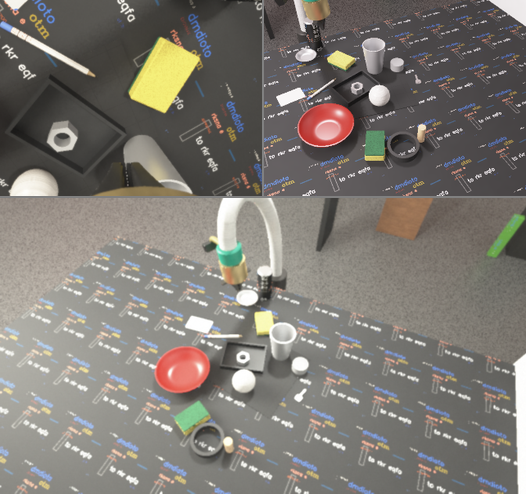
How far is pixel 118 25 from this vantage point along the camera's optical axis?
0.304 meters

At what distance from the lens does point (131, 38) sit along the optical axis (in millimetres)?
314

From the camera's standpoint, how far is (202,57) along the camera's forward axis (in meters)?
0.347

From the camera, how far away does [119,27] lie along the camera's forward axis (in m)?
0.305

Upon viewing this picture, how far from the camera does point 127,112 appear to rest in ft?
1.172

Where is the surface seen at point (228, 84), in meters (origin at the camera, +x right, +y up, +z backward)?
(0.150, 0.022, -0.374)

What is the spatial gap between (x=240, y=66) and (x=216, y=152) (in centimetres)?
15.8

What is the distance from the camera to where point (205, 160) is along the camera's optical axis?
430 millimetres

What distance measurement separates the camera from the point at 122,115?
358mm

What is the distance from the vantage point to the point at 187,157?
1.376ft

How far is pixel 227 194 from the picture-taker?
1.570ft

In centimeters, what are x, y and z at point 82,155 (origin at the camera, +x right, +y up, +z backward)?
(-7.9, -9.4, -37.0)

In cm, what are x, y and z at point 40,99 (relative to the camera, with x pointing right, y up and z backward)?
(-12.9, -0.2, -31.8)
